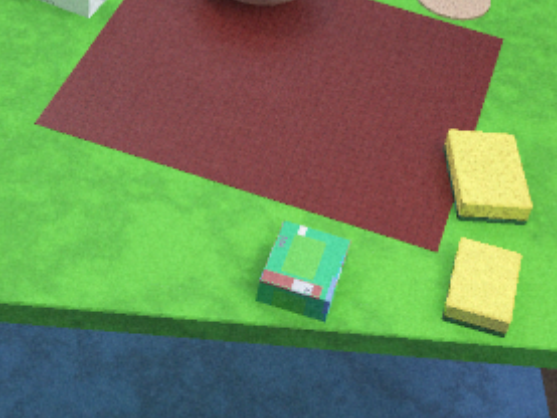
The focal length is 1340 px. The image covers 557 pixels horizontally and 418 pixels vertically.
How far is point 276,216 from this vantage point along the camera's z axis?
1279 millimetres

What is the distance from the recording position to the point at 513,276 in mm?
1233

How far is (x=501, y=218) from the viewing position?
1.308m

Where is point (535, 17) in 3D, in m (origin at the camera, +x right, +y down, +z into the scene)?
(0.306, -0.228, 1.581)

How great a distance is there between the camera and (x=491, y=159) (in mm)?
1341

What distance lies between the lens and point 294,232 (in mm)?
1227

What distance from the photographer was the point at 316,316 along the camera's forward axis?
118.9 centimetres

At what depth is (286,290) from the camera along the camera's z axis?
3.863 ft

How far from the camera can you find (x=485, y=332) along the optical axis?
3.965ft
